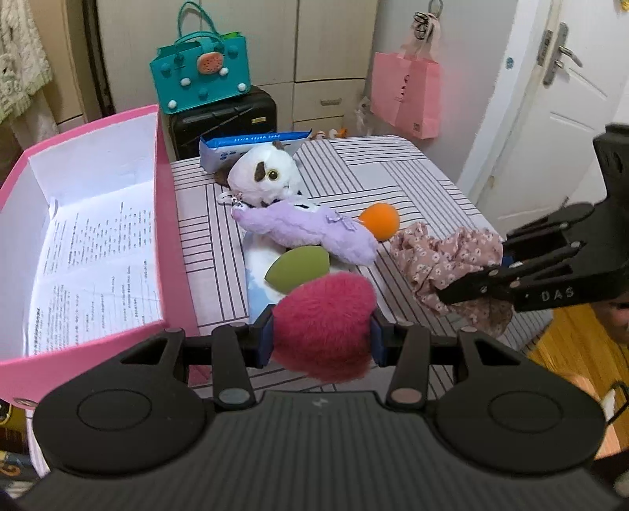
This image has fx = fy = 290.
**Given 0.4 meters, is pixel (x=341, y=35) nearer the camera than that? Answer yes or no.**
No

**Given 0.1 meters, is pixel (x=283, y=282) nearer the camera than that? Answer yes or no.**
No

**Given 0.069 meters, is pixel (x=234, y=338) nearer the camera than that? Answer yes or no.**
No

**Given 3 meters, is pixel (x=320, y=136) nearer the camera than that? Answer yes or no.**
Yes

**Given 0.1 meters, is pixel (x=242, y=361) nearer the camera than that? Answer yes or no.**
Yes

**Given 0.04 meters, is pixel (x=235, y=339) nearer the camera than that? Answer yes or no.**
No

